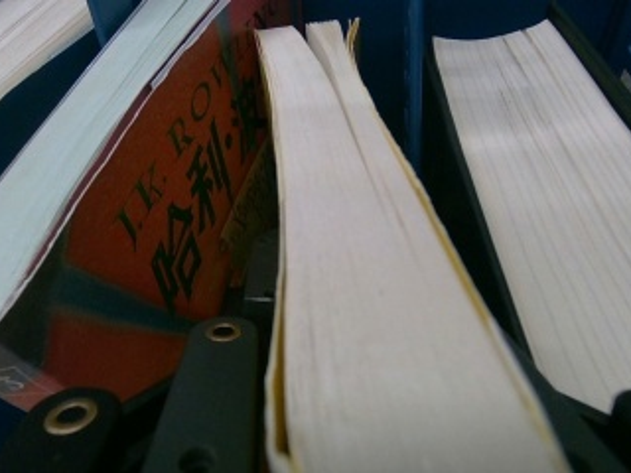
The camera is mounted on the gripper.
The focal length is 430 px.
which of the spot at pixel (215, 361) and the orange book at (164, 227) does the camera see from farther away
Format: JSON
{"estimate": "orange book at (164, 227)"}
Need depth of the spot at pixel (107, 288) from the camera. [cm] Format: JSON
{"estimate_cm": 8}
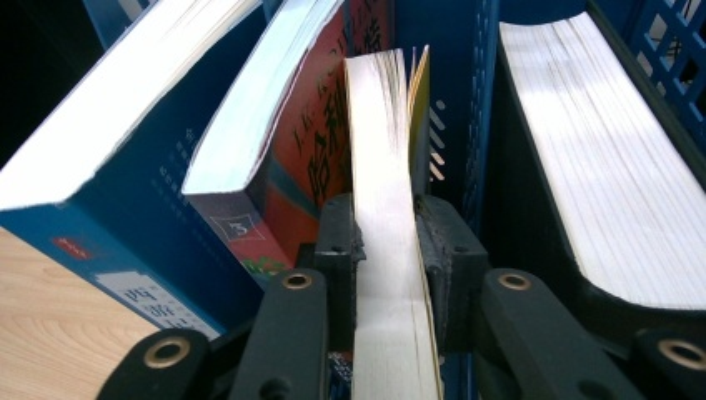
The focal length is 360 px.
which of the spot at pixel (185, 115) and the spot at pixel (452, 335) does the camera see from farther away
Format: JSON
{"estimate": "spot at pixel (185, 115)"}
Need depth of the spot at pixel (260, 252) from the camera. [cm] Format: JSON
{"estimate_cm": 10}
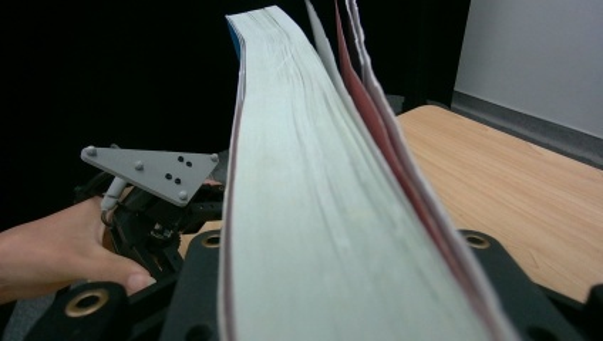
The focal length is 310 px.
which of the spot at pixel (460, 218) and the spot at pixel (401, 108) does the camera see from farther away
Format: JSON
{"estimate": "spot at pixel (401, 108)"}
Need depth of the spot at pixel (571, 280) from the camera. [cm] Format: JSON
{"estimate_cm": 28}
